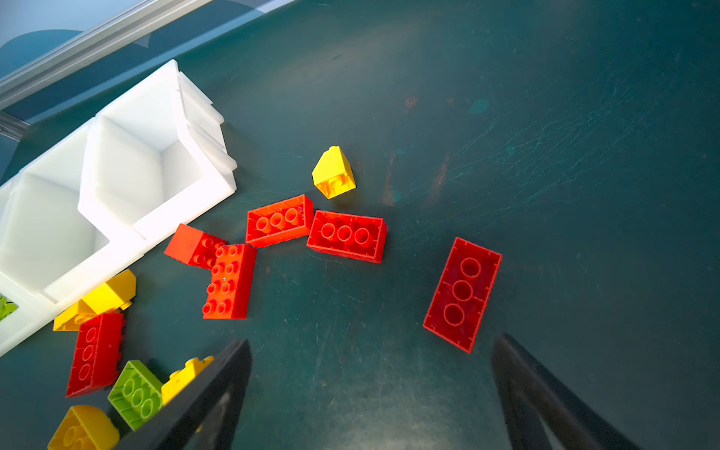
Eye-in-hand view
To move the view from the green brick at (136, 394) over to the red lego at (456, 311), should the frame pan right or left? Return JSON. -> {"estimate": "right"}
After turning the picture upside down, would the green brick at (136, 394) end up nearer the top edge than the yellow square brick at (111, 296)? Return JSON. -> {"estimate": "yes"}
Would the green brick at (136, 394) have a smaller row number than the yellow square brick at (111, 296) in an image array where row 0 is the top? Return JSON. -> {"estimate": "no"}
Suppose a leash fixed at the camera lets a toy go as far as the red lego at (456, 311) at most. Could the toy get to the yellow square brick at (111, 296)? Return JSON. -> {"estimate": "no"}
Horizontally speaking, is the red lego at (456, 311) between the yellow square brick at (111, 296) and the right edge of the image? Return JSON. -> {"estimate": "yes"}
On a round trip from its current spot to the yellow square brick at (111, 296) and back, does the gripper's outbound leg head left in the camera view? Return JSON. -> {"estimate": "yes"}
